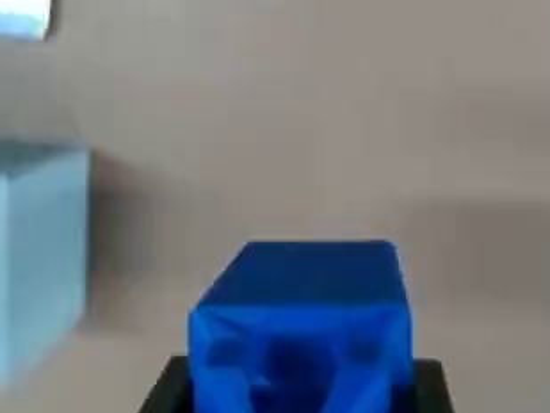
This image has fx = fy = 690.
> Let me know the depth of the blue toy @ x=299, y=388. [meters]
0.137m
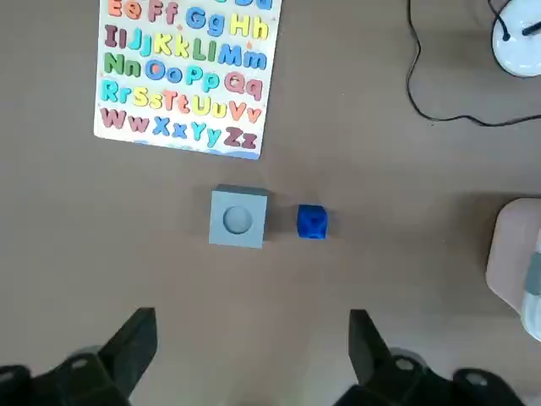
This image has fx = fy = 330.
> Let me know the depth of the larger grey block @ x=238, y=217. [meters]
0.551m
